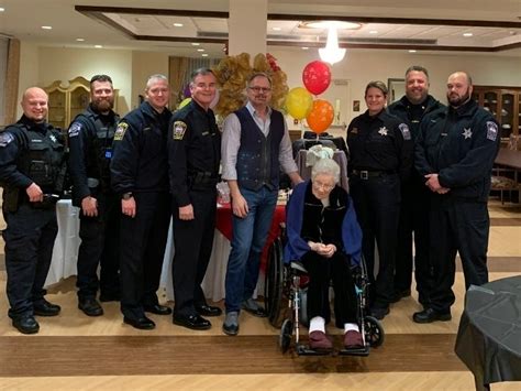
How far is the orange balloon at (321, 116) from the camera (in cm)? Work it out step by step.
Opposite edges: (319, 98), (319, 134)
Actual span ~ 28.5 cm
Apparent span = 134 - 98 = 36 px
Focal length ~ 550 px
Distance from the camera = focal length * actual span / apparent span = 550 * 28.5 / 36 = 435.4 cm
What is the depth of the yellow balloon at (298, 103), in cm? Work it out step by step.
Opposite edges: (298, 86), (298, 120)
Actual span ~ 25.5 cm
Apparent span = 120 - 86 = 34 px
Distance from the camera = focal length * actual span / apparent span = 550 * 25.5 / 34 = 412.5 cm
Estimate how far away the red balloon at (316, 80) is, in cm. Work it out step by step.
Opposite edges: (316, 60), (316, 95)
Actual span ~ 29.8 cm
Apparent span = 95 - 60 = 35 px
Distance from the camera = focal length * actual span / apparent span = 550 * 29.8 / 35 = 468.3 cm
